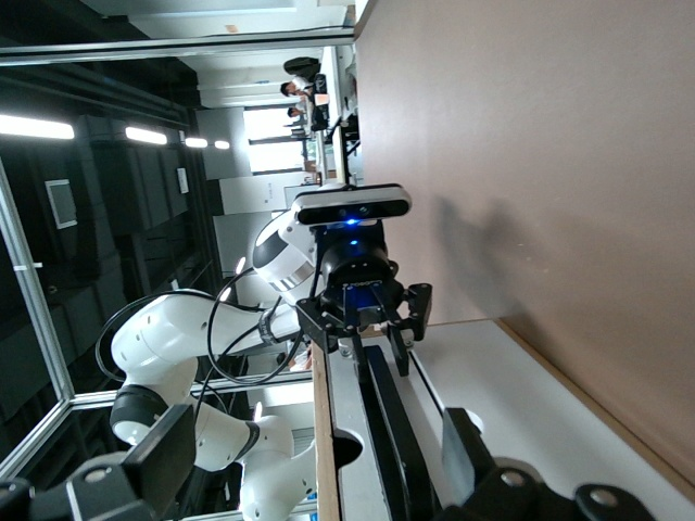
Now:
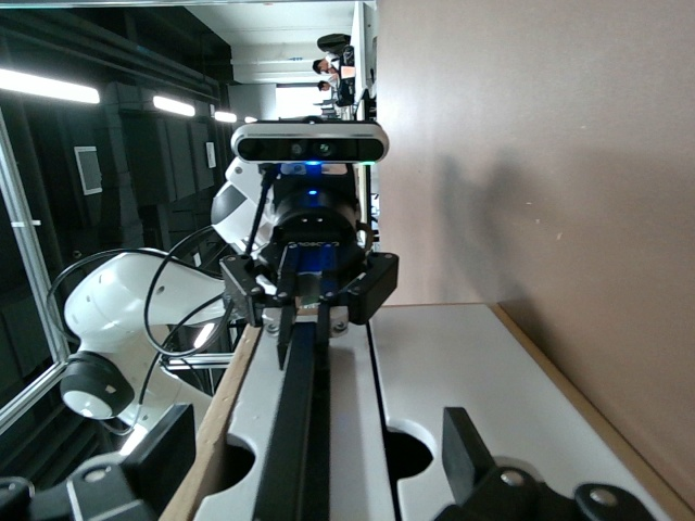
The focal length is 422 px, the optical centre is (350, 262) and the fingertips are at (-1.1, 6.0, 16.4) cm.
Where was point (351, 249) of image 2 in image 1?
[390, 283]
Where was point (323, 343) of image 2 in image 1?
[398, 358]
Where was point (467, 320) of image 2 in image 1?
[480, 334]
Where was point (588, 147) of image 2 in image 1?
[563, 211]
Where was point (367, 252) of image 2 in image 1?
[403, 284]
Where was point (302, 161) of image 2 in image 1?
[346, 221]
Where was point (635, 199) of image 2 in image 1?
[598, 250]
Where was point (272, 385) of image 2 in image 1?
[353, 394]
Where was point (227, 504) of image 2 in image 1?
[357, 470]
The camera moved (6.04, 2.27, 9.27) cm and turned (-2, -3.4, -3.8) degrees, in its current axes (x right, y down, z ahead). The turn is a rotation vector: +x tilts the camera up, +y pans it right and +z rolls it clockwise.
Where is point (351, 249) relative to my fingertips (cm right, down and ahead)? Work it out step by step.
Same point in image 1: (390, 283)
Lens distortion: small
Corrected for the turn = (390, 283) rotated by (2, 3.4, 3.8) degrees = (414, 272)
Parallax in x = 414 - 351 = 63 px
Pixels from centre = 414 - 350 = 64 px
Depth = (focal length · move right - pixels from centre · move ahead) / parallax = (422 · 6.04 - 64 · 9.27) / 63 = (2548.88 - 593.28) / 63 = 1955.6 / 63 = 31.0 cm
Right of the camera = (x - centre x) · depth / focal length = (351 - 350) · 31.0 / 422 = 0.1 cm
Down from the camera = (y - centre y) · depth / focal length = (249 - 262) · 31.0 / 422 = -1.0 cm
From the fingertips = (right, down, depth) - fingertips = (0.1, -1.0, 31.0) - (-1.1, 6.0, 16.4) = (1.2, -7.0, 14.6) cm
Is that point where the fingertips would close? no
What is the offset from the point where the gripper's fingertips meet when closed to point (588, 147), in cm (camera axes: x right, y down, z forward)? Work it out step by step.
Same point in image 1: (563, 211)
Lens distortion: small
Corrected for the turn = (563, 211) rotated by (2, 3.4, 3.8) degrees = (600, 210)
Parallax in y = 210 - 147 = 63 px
Pixels from centre = 210 - 262 = -52 px
Depth = (focal length · move down - pixels from centre · move ahead) / parallax = (422 · 2.27 - (-52) · 9.27) / 63 = (957.94 - (-482.04)) / 63 = 1439.98 / 63 = 22.9 cm
Right of the camera ≈ 13.1 cm
Down from the camera ≈ -6.3 cm
From the fingertips = (right, down, depth) - fingertips = (13.1, -6.3, 22.9) - (-1.1, 6.0, 16.4) = (14.2, -12.3, 6.5) cm
Is that point where the fingertips would close? no
